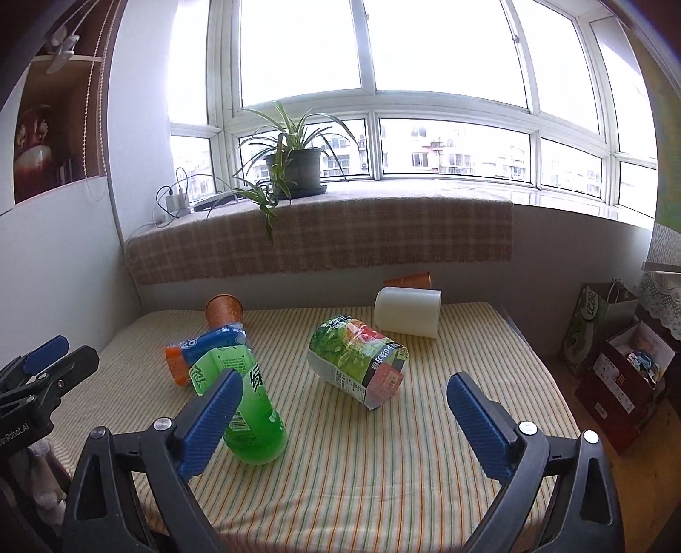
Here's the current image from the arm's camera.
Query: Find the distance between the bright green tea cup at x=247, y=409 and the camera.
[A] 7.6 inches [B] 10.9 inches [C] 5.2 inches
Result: [A] 7.6 inches
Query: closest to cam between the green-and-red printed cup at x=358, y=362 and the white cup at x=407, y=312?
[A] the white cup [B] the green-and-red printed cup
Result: [B] the green-and-red printed cup
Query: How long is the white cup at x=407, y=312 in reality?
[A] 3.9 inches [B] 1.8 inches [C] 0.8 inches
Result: [A] 3.9 inches
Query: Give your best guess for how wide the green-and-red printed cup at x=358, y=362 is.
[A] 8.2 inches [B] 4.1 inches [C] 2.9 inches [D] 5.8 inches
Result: [C] 2.9 inches
